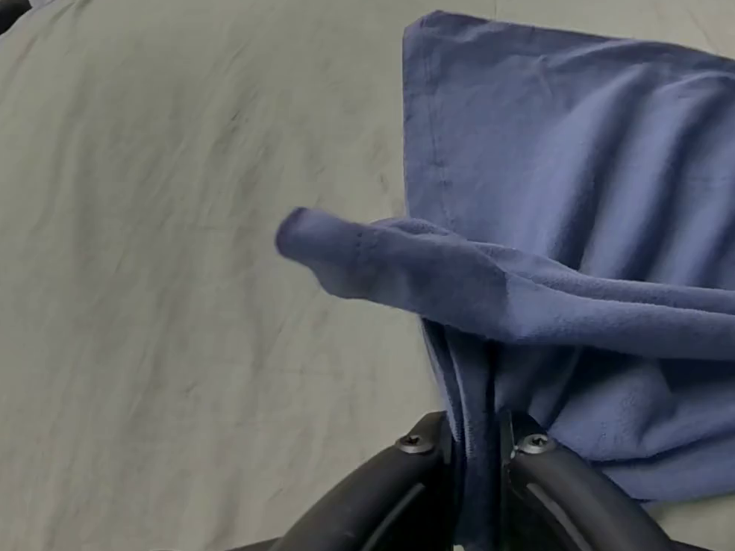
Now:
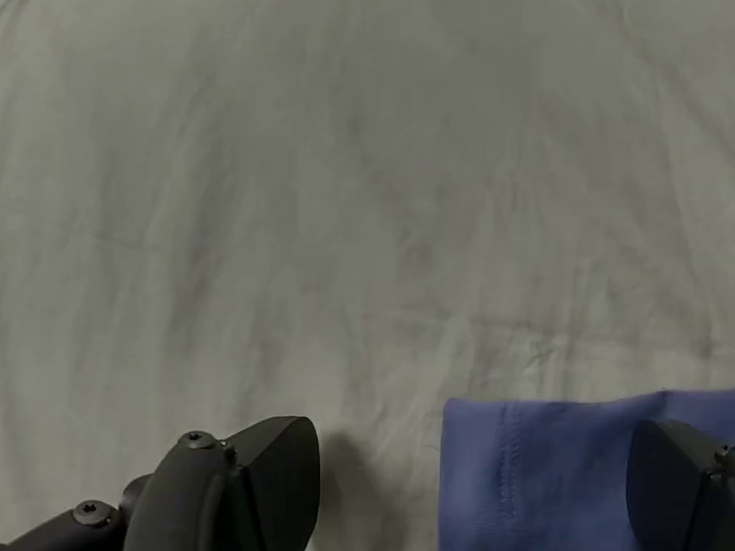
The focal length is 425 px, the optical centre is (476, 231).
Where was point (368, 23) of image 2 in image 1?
[343, 25]
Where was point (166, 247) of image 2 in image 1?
[222, 125]
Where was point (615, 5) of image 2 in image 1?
[500, 10]
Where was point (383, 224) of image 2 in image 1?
[347, 107]
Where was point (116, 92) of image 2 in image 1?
[179, 62]
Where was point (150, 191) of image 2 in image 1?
[211, 103]
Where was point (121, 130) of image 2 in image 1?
[186, 79]
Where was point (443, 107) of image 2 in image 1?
[384, 60]
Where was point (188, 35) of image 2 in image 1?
[228, 33]
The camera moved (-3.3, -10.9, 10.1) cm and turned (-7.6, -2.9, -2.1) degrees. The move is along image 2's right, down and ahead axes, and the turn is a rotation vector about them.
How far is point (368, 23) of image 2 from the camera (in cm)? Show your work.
In image 1: (343, 25)
Lens distortion: too large to triangulate
Depth ≈ 18.6 cm
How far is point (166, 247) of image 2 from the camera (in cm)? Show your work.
In image 1: (222, 125)
Lens distortion: too large to triangulate
Depth ≈ 12.7 cm
